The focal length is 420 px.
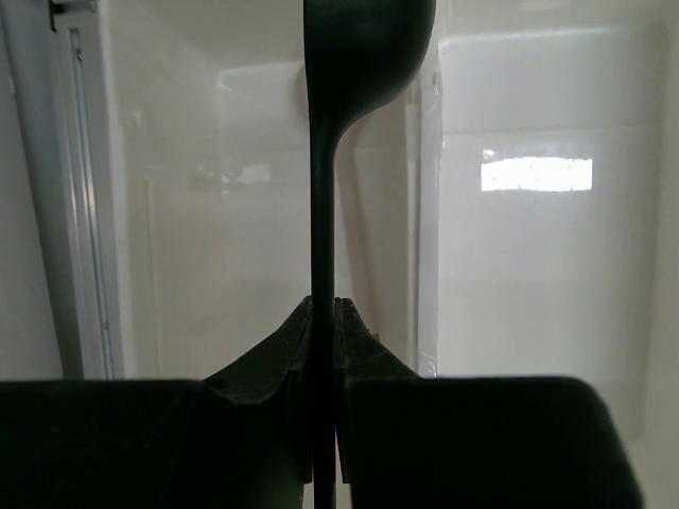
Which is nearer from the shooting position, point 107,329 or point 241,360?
point 241,360

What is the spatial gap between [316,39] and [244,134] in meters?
0.197

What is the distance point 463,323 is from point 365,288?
63mm

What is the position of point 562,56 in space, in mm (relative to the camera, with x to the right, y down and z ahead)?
(121, -112, 226)

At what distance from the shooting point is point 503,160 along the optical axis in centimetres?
23.8

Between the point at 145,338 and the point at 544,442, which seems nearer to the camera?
the point at 544,442

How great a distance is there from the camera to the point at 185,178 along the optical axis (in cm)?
23.8

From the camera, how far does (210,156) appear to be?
26.3 cm

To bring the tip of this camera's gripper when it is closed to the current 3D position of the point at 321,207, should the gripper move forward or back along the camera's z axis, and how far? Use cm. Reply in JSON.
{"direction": "back", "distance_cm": 5.3}

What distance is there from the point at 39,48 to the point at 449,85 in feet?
1.032

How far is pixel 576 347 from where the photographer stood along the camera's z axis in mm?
242

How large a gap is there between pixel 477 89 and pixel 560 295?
12.8 cm

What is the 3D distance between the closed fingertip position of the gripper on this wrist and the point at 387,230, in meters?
0.117

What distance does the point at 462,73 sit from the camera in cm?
23.6

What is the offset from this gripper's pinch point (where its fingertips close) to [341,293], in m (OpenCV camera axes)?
(0.005, 0.005, 0.117)

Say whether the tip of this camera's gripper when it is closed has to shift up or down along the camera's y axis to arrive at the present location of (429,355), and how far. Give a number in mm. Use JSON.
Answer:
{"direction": "down", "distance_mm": 23}

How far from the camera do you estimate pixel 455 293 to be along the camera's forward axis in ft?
0.824

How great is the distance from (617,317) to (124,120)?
281 mm

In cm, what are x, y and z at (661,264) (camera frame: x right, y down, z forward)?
(17.5, 0.2, 22.6)

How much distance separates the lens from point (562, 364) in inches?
9.64

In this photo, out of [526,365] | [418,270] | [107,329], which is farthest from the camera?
[107,329]

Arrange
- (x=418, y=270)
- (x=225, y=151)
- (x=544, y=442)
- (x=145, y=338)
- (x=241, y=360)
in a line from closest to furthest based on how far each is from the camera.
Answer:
(x=544, y=442) → (x=241, y=360) → (x=418, y=270) → (x=145, y=338) → (x=225, y=151)

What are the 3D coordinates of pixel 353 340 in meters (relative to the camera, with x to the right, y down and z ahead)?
(0.003, 0.019, 0.098)

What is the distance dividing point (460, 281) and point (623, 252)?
9.0 cm

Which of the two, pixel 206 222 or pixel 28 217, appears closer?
pixel 206 222

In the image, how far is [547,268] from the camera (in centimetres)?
24.0

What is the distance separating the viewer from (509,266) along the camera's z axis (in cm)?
24.4
